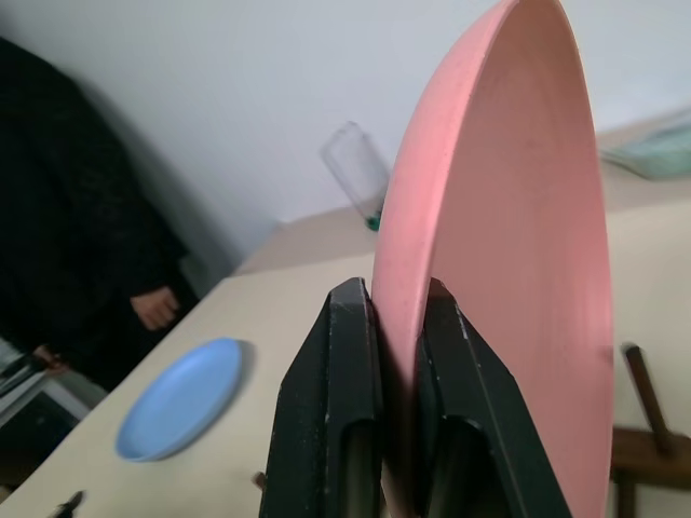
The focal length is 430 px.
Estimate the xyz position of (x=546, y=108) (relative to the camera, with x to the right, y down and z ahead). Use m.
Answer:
(0.078, -0.057, 0.162)

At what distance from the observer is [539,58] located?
144 mm

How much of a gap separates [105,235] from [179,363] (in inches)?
16.56

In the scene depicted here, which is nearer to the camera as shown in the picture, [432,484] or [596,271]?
[432,484]

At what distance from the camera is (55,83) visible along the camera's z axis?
2.890 ft

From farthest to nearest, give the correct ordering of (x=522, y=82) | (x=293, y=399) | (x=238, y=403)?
(x=238, y=403) > (x=522, y=82) > (x=293, y=399)

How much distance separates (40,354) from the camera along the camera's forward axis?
98.6 cm

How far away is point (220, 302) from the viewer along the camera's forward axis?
2.665 ft

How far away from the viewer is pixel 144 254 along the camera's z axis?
924 millimetres

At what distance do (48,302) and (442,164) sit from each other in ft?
3.37

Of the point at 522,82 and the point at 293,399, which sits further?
the point at 522,82

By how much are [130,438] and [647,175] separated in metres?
0.66

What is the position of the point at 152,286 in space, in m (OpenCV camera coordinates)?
(-0.420, 0.062, 0.943)

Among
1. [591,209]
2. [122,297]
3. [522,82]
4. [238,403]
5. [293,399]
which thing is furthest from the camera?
[122,297]

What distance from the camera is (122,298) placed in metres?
0.94

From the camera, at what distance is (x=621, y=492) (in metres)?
0.23

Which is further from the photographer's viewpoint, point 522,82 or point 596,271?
point 596,271

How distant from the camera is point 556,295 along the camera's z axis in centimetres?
19.4

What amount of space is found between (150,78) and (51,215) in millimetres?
346

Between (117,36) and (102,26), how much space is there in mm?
37

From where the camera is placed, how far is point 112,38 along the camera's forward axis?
855mm

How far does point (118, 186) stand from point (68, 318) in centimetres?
30.2

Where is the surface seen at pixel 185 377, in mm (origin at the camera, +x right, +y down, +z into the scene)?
(-226, 172, 613)
